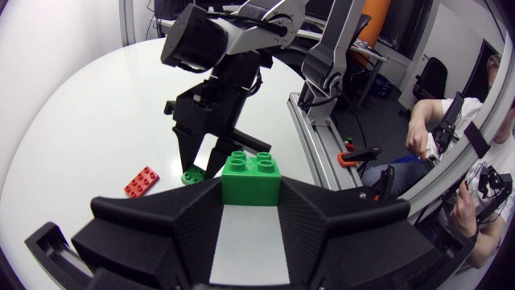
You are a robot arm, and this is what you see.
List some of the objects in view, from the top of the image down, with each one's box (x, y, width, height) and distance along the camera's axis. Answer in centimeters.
- orange cylinder: [358, 0, 32, 48]; 132.2 cm
- red toy brick: [124, 166, 35, 32]; 25.4 cm

